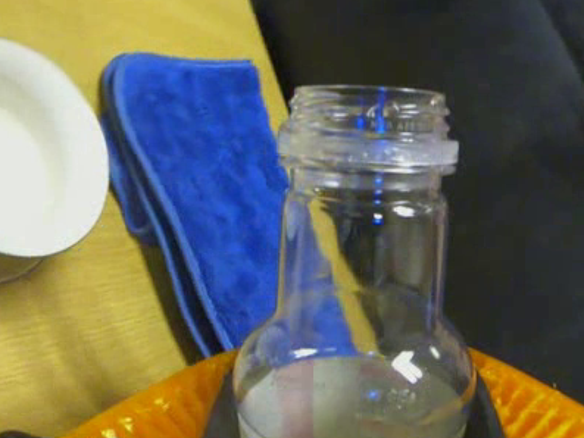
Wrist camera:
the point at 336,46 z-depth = 0.541 metres
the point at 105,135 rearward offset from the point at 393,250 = 0.199 metres
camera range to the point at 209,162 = 0.358 metres
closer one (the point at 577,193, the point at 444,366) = the point at 444,366
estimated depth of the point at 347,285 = 0.100 metres
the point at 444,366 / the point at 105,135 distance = 0.272 metres
